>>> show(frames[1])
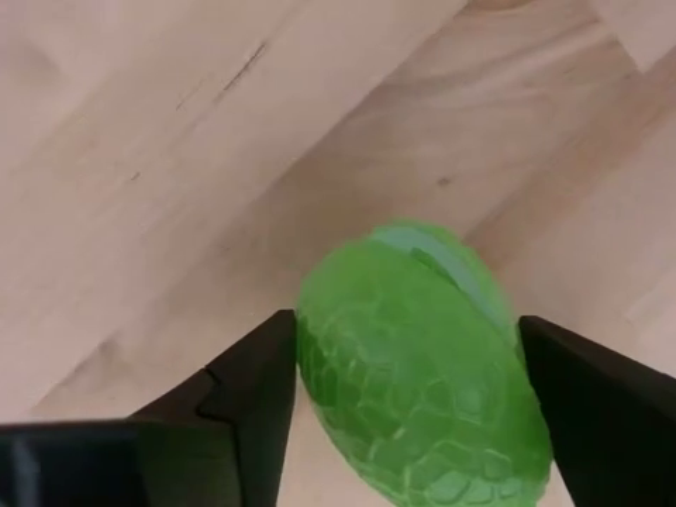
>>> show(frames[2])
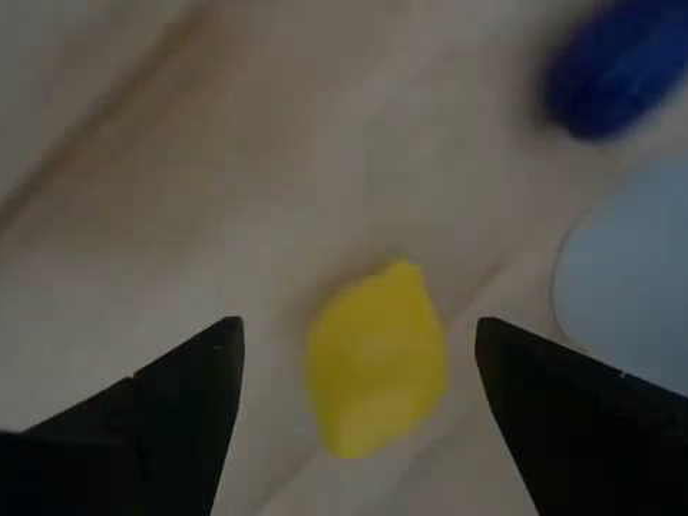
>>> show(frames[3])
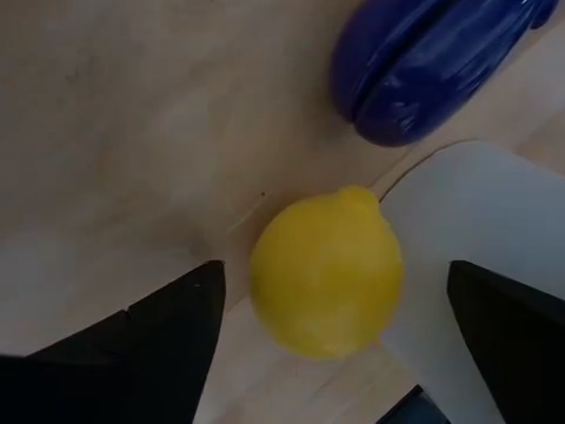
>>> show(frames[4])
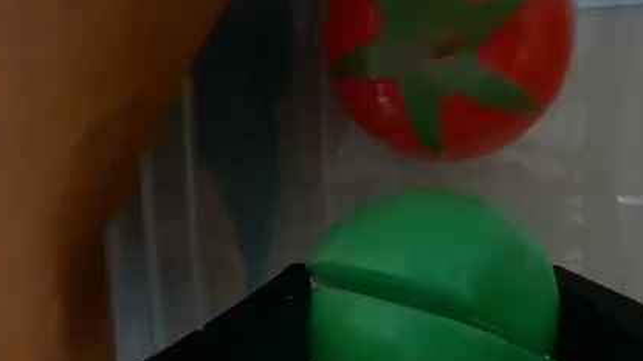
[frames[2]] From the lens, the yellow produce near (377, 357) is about 16.1 cm away.
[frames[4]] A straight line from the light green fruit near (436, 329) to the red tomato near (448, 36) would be 5.4 cm long.
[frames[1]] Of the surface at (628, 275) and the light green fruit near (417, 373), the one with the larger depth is the surface at (628, 275).
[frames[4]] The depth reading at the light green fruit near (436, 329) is 7.6 cm.
